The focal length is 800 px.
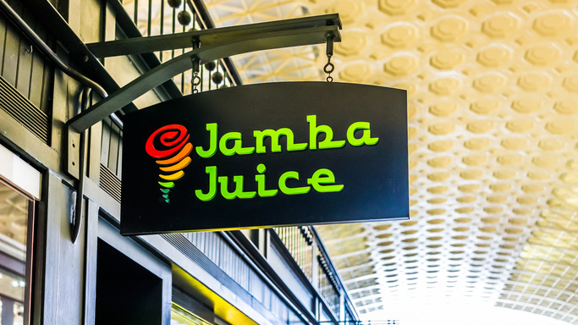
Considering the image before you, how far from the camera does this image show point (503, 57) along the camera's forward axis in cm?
1977

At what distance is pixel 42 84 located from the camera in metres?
4.18

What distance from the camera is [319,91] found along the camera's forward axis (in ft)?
13.9

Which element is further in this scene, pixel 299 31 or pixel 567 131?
pixel 567 131

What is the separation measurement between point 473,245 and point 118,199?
105 feet

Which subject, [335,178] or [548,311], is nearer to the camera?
[335,178]

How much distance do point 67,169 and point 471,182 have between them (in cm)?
2506

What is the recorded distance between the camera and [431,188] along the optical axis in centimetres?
2867

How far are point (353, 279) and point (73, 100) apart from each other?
36627 millimetres

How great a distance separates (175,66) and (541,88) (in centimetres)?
1870

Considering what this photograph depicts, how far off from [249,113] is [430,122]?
19601 millimetres

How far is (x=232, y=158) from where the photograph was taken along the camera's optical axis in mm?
4156

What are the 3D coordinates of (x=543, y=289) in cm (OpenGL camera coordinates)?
(1436, -713, -4527)

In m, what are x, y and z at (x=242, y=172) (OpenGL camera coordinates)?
(-0.24, -0.05, -4.11)

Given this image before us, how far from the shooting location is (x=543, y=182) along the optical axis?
27.8 m

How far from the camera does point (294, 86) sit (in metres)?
4.25

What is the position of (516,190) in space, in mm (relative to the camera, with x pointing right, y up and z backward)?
(8164, -986, -28757)

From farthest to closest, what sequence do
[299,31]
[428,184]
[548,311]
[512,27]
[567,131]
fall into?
[548,311], [428,184], [567,131], [512,27], [299,31]

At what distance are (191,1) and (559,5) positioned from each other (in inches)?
503

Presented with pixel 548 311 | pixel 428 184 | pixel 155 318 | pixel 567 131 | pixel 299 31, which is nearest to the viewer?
pixel 299 31

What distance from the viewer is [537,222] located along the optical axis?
3291 centimetres

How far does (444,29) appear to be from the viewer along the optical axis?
1861 cm

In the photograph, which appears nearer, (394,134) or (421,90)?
(394,134)
